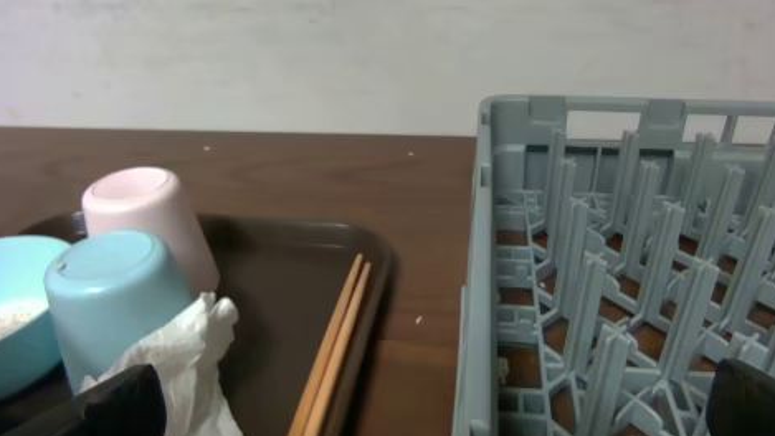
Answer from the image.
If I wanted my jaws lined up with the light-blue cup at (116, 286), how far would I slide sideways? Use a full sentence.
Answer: The TCP must translate sideways to align with the light-blue cup at (116, 286), by 15.0 cm to the left.
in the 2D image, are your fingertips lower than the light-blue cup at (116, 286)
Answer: Yes.
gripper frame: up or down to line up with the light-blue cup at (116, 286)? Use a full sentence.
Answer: In the gripper's frame, the vertical direction toward the light-blue cup at (116, 286) is down.
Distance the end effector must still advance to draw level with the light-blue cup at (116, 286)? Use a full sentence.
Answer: The forward distance from the fingertips along the gripper's pointing direction to the light-blue cup at (116, 286) is 13.9 cm.
